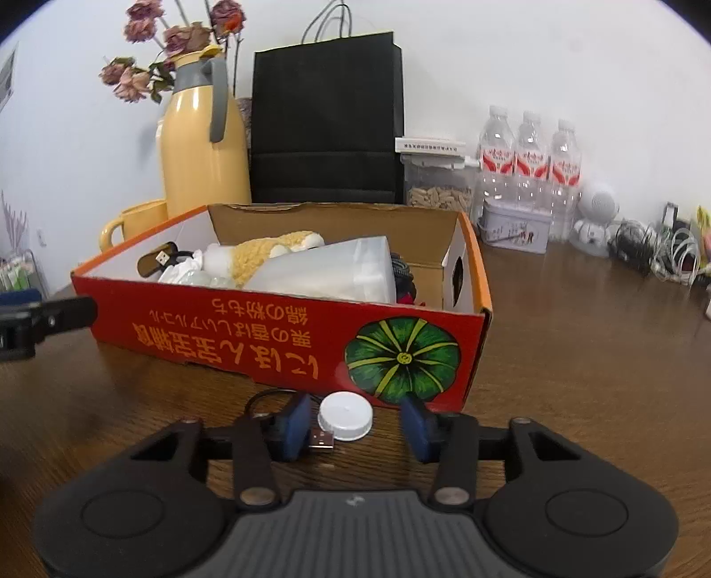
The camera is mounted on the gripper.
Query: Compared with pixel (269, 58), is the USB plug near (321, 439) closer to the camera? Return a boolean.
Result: True
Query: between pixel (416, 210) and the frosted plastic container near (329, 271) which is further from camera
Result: Pixel (416, 210).
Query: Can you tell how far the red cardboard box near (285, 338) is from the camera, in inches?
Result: 6.9 inches.
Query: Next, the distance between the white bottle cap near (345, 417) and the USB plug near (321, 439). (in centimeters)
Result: 1.7 centimeters.
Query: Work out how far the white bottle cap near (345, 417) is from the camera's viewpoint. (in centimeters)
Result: 16.3 centimeters.
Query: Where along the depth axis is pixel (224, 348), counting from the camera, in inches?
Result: 7.6 inches.
